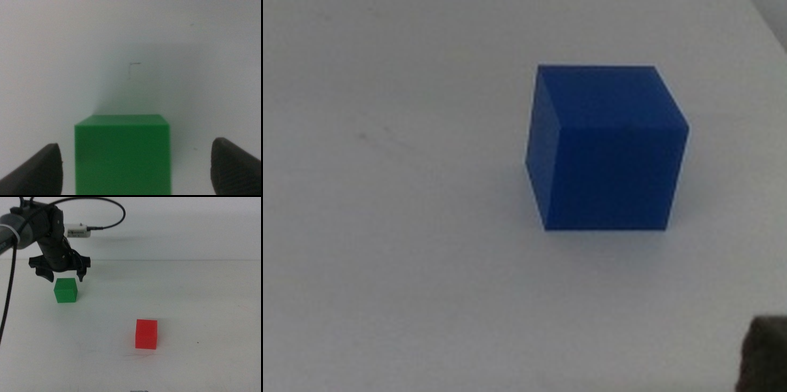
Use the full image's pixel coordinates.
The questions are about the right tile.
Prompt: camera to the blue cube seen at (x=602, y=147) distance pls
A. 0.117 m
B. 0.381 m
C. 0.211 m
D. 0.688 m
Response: B. 0.381 m

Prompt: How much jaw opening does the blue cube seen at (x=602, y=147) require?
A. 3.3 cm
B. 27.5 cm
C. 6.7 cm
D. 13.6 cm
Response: C. 6.7 cm

